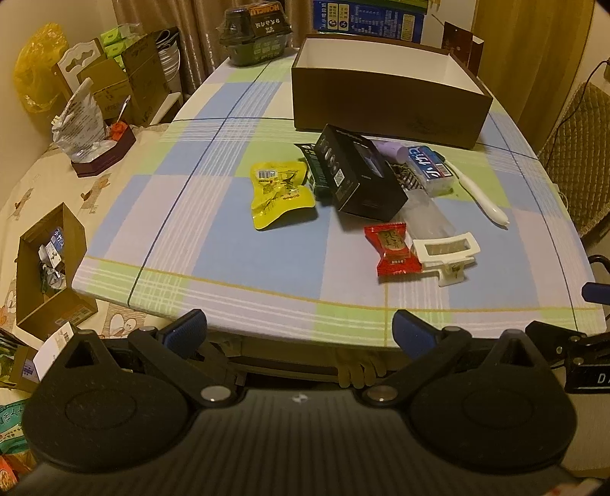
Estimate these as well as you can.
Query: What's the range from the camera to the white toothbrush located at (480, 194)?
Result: Approximately 35.4 cm.
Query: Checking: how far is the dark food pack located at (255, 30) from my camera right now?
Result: Somewhere near 57.9 cm.
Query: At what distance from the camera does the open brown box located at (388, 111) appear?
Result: Close to 42.9 cm.
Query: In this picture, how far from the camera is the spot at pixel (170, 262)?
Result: Depth: 32.1 cm.
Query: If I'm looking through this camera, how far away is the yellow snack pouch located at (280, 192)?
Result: Roughly 35.3 cm.
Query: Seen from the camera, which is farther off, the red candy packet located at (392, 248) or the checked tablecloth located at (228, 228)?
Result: The checked tablecloth is the more distant one.
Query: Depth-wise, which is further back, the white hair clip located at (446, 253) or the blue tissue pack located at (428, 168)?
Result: The blue tissue pack is further.
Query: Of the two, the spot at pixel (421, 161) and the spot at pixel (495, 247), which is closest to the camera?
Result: The spot at pixel (495, 247) is nearer.
